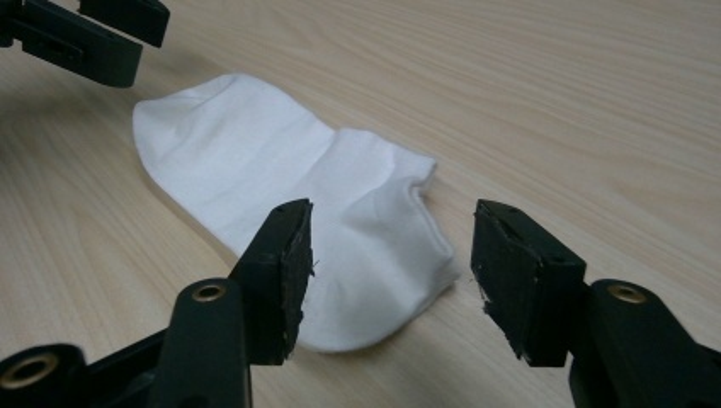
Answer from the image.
Q: Work out whether the sock at x=289, y=186 or the spot at x=478, y=264 is the more distant one.
Options: the spot at x=478, y=264 | the sock at x=289, y=186
A: the sock at x=289, y=186
Q: What's the extra depth of the spot at x=517, y=97 beyond the spot at x=568, y=196?
Options: 2.1 cm | 3.0 cm | 4.3 cm
A: 4.3 cm
Q: distance from camera to the spot at x=548, y=206?
Options: 16.3 cm | 30.3 cm
A: 16.3 cm
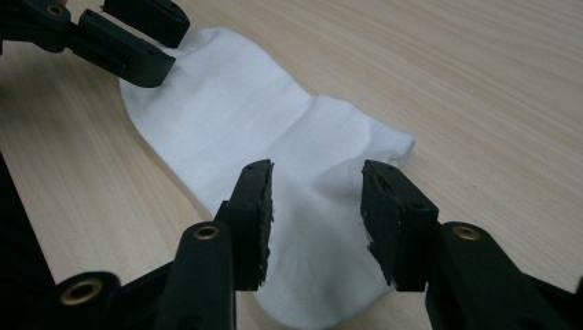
Q: Work out whether the spot at x=149, y=179 or the spot at x=227, y=25 is the more distant one.
Options: the spot at x=227, y=25 | the spot at x=149, y=179
A: the spot at x=227, y=25
Q: What's the extra depth of the spot at x=541, y=17 beyond the spot at x=543, y=252?
Options: 4.3 cm | 6.9 cm | 11.1 cm | 2.6 cm
A: 6.9 cm
Q: distance from camera to the spot at x=61, y=81?
Options: 36.6 cm | 19.5 cm | 5.5 cm | 10.4 cm
A: 19.5 cm
